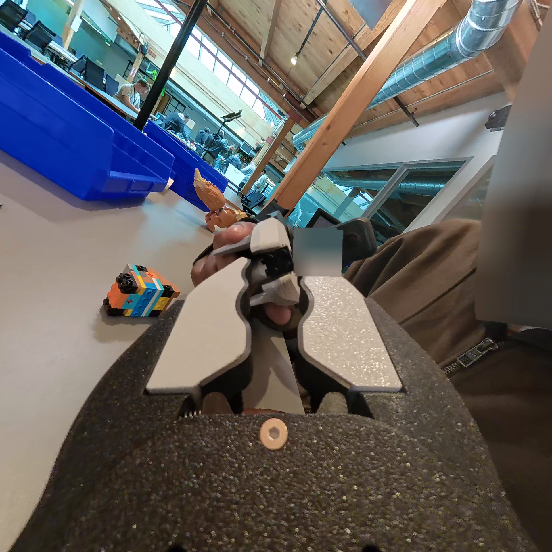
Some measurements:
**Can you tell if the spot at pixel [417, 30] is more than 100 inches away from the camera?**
No

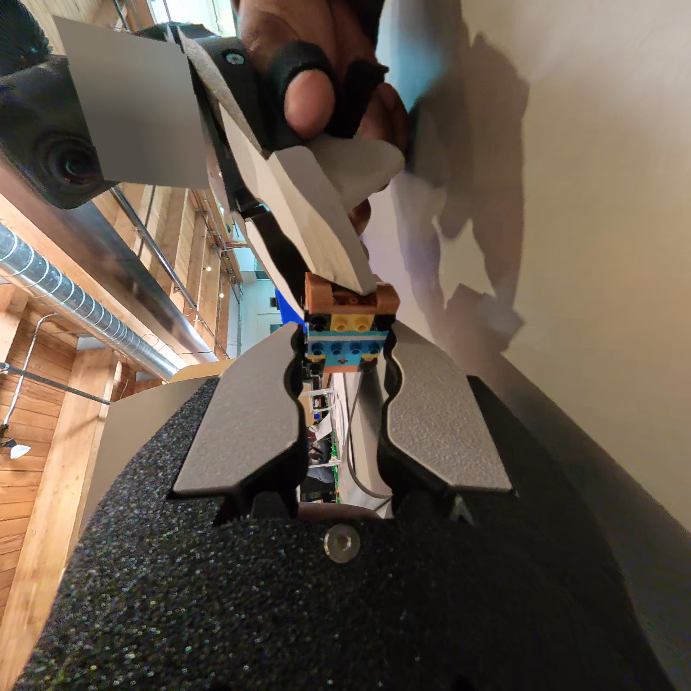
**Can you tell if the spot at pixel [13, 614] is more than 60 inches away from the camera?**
Yes

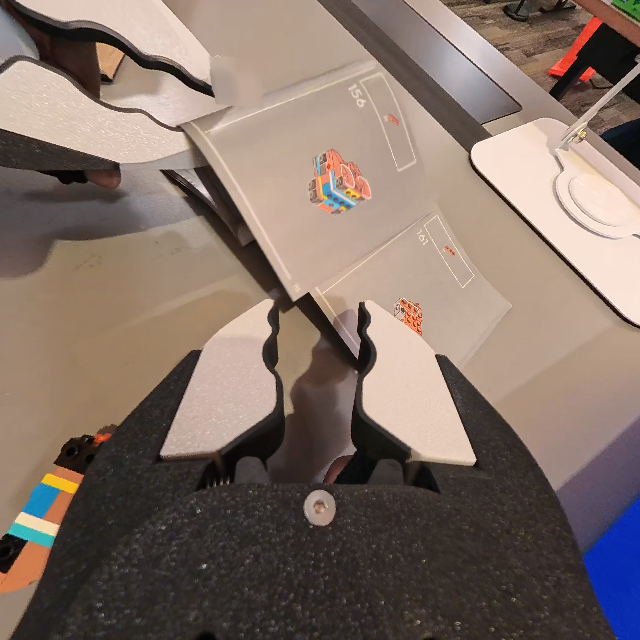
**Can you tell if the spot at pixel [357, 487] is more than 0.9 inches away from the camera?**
Yes

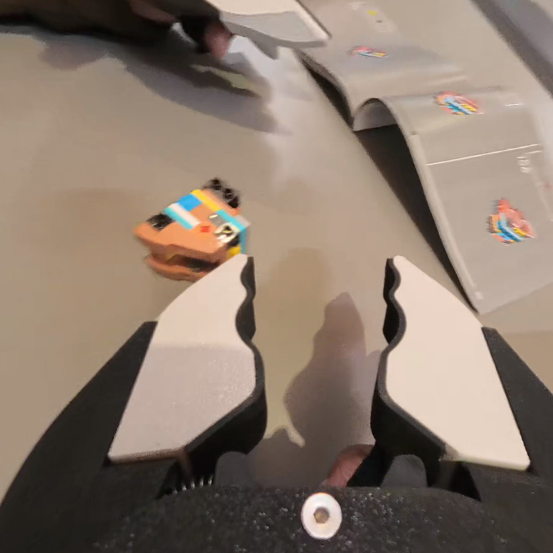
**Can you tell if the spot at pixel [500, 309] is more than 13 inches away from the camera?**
No

